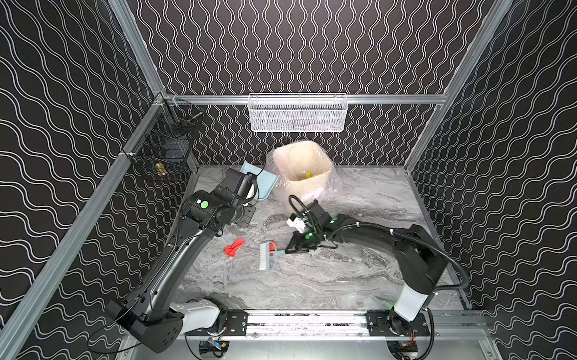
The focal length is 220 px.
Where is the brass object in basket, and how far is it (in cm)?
(160, 168), 83.2 cm
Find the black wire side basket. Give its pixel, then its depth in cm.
(164, 147), 93.2 cm
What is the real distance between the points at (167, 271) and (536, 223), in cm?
89.1
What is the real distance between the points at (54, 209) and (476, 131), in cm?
126.5
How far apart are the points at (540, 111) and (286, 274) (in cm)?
89.8
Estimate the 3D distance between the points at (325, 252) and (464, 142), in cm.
68.7
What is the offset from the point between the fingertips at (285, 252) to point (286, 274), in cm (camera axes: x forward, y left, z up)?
3.4, -0.4, -9.7
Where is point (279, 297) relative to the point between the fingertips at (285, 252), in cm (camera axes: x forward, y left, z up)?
-1.3, 2.1, -16.1
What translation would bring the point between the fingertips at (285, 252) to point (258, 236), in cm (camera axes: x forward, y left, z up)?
13.9, 12.0, 2.9
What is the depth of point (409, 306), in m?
0.598
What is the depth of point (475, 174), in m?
0.799
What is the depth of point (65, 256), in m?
0.506
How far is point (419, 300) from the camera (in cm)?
55.3
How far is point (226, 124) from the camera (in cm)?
108.0
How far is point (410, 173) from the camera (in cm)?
126.1
